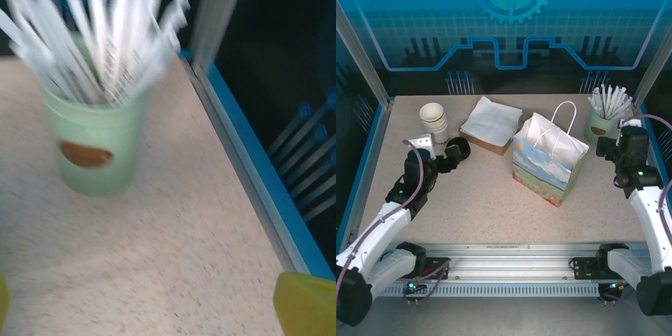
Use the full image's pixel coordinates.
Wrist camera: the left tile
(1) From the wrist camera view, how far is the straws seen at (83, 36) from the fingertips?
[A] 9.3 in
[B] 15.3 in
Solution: [A] 9.3 in
